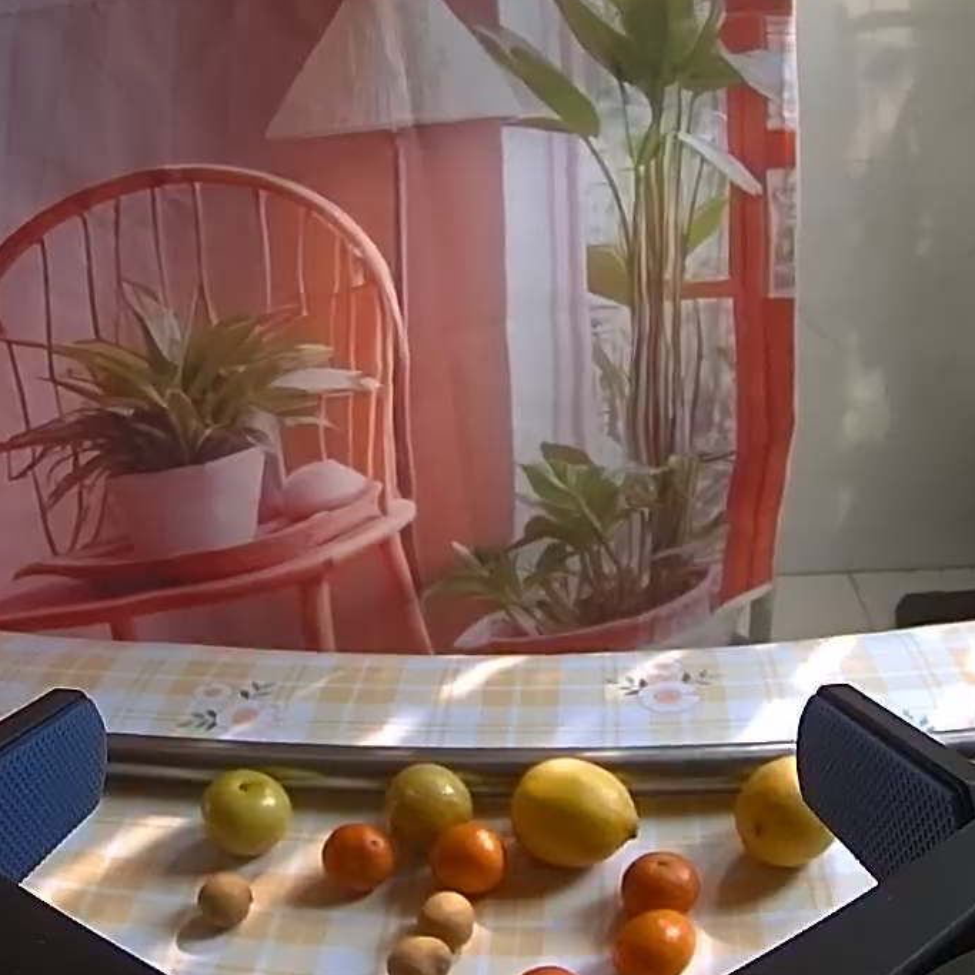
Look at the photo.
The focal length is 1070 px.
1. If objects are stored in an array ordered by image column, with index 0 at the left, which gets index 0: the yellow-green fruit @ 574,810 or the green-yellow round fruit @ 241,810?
The green-yellow round fruit.
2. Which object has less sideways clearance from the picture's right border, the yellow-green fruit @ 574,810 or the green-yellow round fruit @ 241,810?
The yellow-green fruit.
